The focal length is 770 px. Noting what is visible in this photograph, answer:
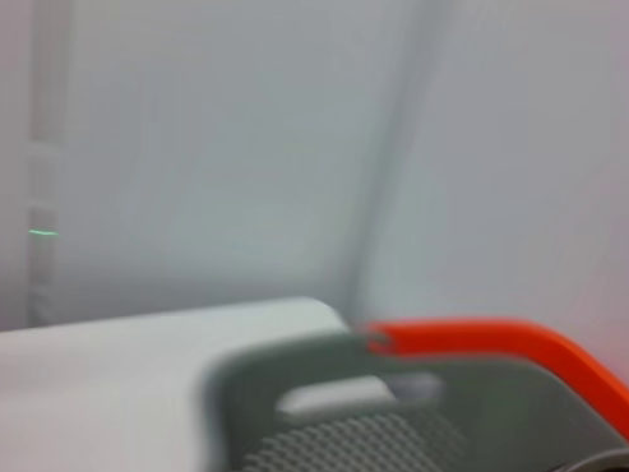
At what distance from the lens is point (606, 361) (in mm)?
566

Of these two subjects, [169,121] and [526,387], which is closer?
[526,387]

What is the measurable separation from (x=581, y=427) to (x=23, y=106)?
0.507 m

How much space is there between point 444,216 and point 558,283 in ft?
0.571

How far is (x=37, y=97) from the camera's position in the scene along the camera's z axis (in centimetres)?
66.1

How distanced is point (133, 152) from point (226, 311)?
191 mm

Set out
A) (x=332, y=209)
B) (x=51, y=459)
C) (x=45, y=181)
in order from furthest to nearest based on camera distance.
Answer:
(x=332, y=209)
(x=45, y=181)
(x=51, y=459)

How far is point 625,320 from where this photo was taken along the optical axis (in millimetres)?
549

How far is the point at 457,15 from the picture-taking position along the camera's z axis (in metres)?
0.720

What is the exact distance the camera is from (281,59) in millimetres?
706

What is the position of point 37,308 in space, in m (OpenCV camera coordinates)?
(-0.278, 0.072, 0.775)

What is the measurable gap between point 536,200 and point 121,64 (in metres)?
0.371

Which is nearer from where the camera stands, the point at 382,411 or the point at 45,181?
the point at 382,411

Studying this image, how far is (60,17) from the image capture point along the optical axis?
0.630 m

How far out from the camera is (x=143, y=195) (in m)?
0.747

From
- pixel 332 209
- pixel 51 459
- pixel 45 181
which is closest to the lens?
pixel 51 459

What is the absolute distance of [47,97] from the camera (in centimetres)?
66.4

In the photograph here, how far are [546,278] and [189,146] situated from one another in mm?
343

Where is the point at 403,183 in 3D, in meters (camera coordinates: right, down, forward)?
(0.094, -0.056, 0.818)

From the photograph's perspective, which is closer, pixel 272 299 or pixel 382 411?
pixel 382 411

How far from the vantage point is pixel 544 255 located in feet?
2.076

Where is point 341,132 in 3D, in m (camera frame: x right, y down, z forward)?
(0.027, -0.104, 0.767)

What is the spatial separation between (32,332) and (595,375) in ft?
1.612
